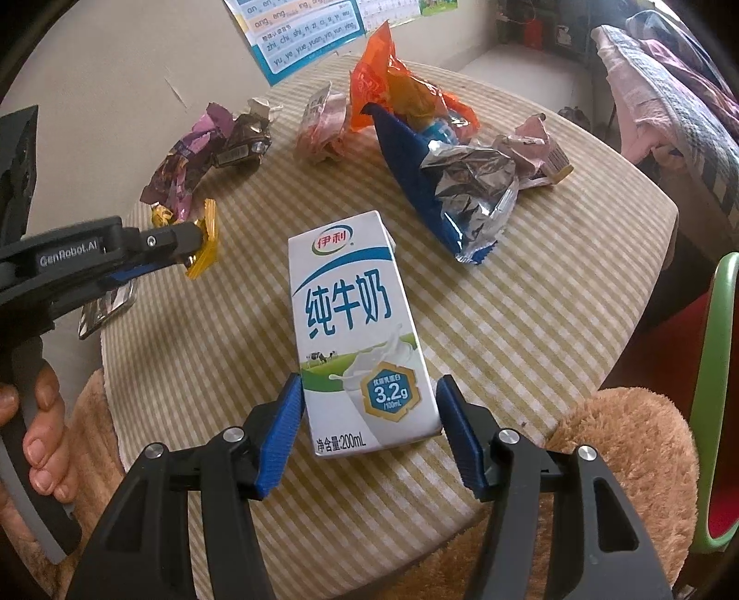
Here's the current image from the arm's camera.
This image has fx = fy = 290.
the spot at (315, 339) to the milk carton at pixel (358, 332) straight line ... 19 millimetres
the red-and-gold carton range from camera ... not visible
